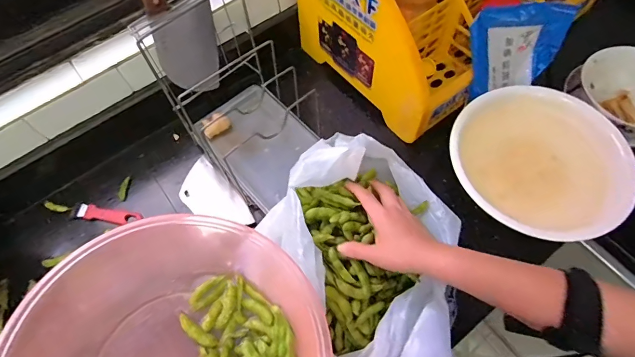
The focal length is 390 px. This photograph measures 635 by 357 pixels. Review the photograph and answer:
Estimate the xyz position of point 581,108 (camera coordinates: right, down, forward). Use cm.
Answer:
(41.8, -11.1, 61.7)

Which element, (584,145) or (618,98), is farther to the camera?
(618,98)

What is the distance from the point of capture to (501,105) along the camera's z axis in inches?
24.99

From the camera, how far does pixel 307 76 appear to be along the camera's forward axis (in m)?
0.78

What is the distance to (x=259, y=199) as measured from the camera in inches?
24.04

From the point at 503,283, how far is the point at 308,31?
0.56 metres

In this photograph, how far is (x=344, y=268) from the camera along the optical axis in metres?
0.48

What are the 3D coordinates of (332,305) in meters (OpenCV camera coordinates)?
(0.018, 0.155, 0.478)

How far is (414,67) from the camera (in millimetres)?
544

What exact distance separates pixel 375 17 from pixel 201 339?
1.542 feet

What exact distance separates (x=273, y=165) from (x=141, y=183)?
241mm

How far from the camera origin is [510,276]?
1.258ft

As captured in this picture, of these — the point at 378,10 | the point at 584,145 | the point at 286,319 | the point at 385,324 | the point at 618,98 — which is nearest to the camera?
the point at 286,319

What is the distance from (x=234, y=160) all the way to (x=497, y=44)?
474 mm

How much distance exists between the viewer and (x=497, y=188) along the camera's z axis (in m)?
0.64

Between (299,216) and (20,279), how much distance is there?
47.6 centimetres

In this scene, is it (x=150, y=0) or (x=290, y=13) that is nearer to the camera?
(x=150, y=0)

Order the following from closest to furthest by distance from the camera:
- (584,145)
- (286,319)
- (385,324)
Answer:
(286,319)
(385,324)
(584,145)

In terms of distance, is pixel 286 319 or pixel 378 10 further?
pixel 378 10

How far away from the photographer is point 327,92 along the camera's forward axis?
76.4 centimetres

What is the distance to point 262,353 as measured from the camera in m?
0.40

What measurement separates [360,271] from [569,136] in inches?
16.60

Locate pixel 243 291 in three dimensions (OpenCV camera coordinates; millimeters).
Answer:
(-84, 127, 435)
